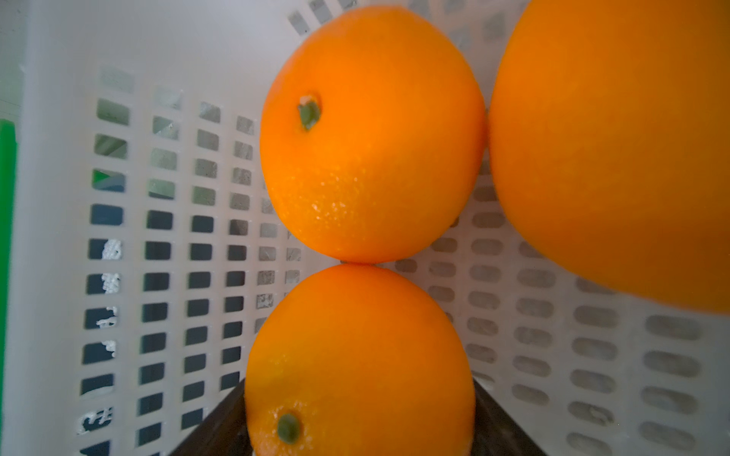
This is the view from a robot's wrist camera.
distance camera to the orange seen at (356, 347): 0.061 meters
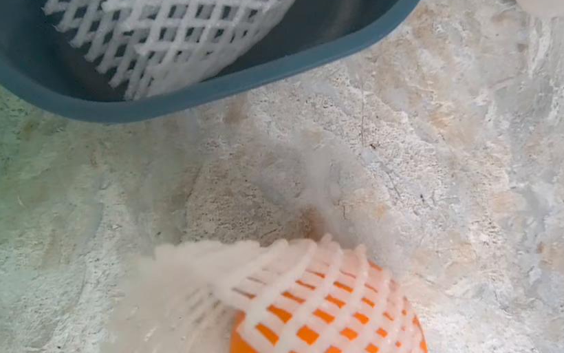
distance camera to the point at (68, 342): 0.202 meters
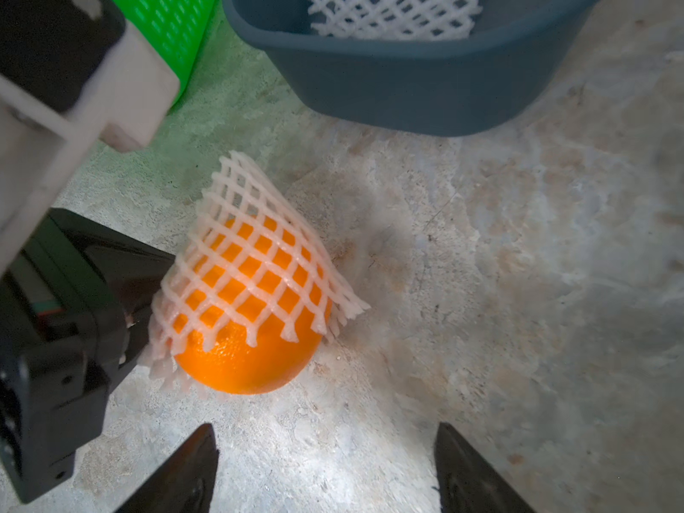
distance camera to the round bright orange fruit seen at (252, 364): 0.110 meters
